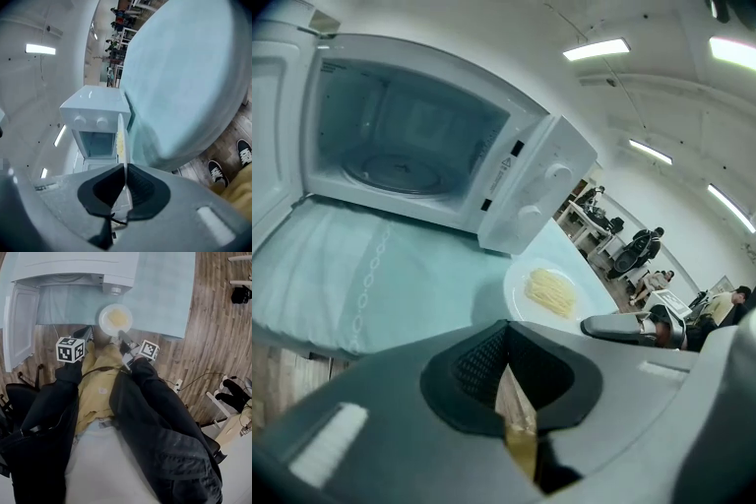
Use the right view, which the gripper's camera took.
Prompt: Okay, how far behind the surface at (380, 327) does the surface at (503, 314) sit? (in cm)
Response: It's 9.9 centimeters deeper.

Prompt: Okay, how far behind the surface at (387, 303) does the surface at (461, 296) sit? (in cm)
Response: It's 6.2 centimeters deeper.

Prompt: Okay, how far behind the surface at (506, 338) does the surface at (519, 179) sit? (in cm)
Response: It's 9.8 centimeters deeper.

Prompt: The surface at (389, 238) is how far from the camera? (in cm)
Response: The depth is 19.1 centimeters.

